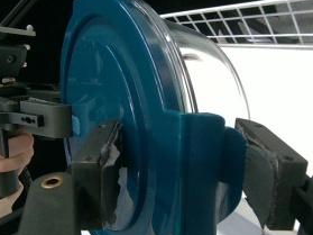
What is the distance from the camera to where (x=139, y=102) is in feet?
0.291

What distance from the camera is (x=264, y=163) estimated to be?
0.240 ft

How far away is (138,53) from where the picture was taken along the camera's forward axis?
0.086 meters

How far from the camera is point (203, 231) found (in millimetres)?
78

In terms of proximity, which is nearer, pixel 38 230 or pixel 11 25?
pixel 38 230

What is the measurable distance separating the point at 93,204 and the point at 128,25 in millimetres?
61

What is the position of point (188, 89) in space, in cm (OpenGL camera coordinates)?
(1.1, 0.9, -8.3)

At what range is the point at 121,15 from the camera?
91 millimetres

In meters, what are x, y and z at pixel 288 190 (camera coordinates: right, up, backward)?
(0.037, -0.020, -0.067)

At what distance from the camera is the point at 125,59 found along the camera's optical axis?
0.314ft

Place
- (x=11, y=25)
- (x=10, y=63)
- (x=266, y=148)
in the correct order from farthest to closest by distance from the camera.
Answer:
(x=11, y=25), (x=10, y=63), (x=266, y=148)

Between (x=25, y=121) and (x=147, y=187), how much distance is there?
12.0 cm

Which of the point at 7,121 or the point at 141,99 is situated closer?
the point at 141,99

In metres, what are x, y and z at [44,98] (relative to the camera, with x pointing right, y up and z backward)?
(-0.105, 0.018, -0.227)

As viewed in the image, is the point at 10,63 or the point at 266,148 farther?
the point at 10,63

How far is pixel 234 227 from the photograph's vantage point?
1.208 ft

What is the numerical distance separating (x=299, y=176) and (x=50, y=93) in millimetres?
217

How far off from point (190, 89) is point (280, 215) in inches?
1.86

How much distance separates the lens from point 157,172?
3.25 inches

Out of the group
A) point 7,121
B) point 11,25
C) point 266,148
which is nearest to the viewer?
point 266,148

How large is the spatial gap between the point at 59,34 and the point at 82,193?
1.128 m

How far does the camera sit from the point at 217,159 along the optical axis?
0.077 metres
